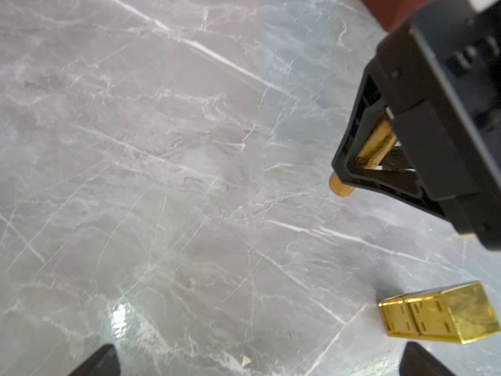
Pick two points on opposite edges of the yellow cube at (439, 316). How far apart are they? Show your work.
True span: about 2.6 cm
Opposite edges: (435, 289), (444, 341)
Span in the image = sqrt((444 - 435)^2 + (341 - 289)^2) = 53 px
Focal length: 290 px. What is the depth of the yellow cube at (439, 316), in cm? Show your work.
Distance = focal length * true span / span in the image = 290 * 2.6 / 53 = 14.2 cm
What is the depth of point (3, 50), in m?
0.272
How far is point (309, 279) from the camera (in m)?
0.212
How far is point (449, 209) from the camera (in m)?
0.086
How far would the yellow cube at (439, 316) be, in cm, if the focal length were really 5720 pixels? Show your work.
Distance = focal length * true span / span in the image = 5720 * 2.6 / 53 = 280.6 cm
